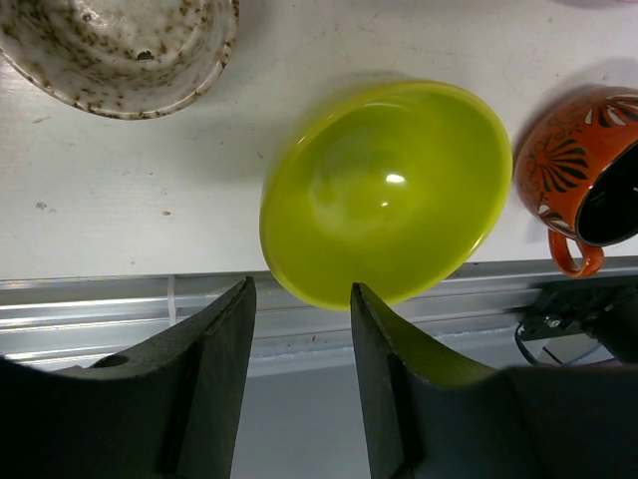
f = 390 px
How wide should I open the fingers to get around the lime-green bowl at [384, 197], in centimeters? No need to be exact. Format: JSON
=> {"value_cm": 11}
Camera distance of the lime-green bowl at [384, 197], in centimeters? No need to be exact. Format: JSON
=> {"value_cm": 21}
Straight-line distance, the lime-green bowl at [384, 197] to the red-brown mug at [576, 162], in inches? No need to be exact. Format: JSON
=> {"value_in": 4}
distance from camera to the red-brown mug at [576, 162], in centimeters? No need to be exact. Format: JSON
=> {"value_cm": 19}
